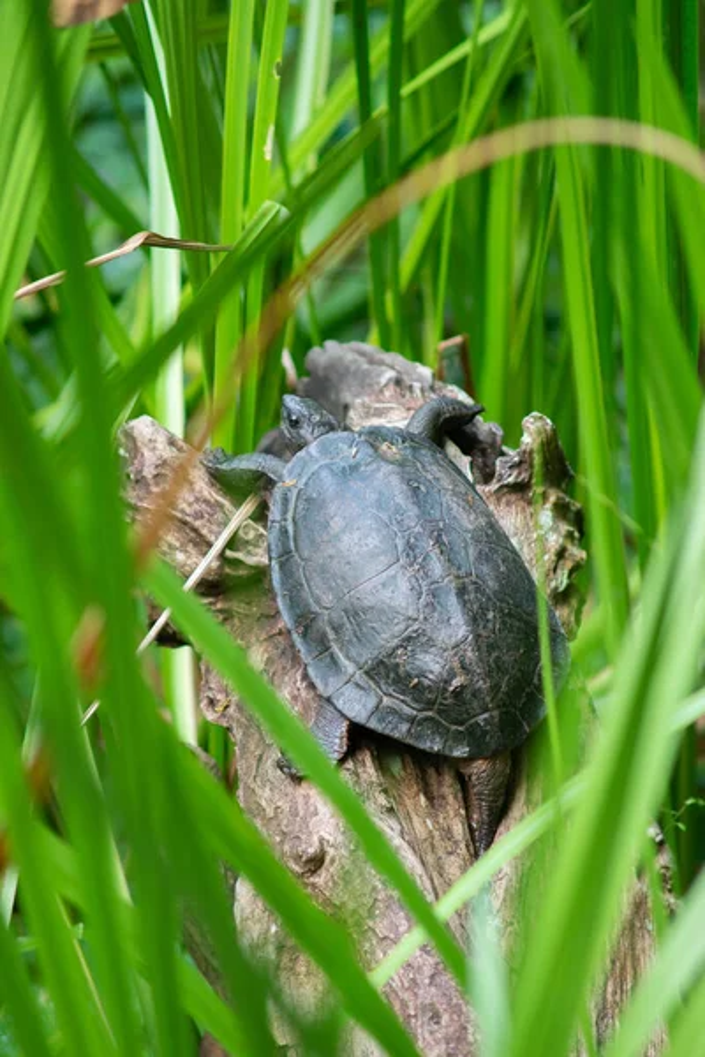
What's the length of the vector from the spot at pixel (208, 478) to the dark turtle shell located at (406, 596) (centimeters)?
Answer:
Around 14.4 centimeters, point to point.
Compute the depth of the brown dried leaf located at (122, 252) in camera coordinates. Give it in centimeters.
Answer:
The brown dried leaf located at (122, 252) sits about 72.1 centimeters away.
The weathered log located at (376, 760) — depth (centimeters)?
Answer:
The weathered log located at (376, 760) sits about 81.0 centimeters away.
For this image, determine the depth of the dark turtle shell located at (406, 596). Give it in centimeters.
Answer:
Roughly 80.1 centimeters.
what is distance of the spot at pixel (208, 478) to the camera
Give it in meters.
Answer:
I'd estimate 0.885 meters.
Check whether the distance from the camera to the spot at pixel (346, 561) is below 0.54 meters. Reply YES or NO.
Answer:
NO
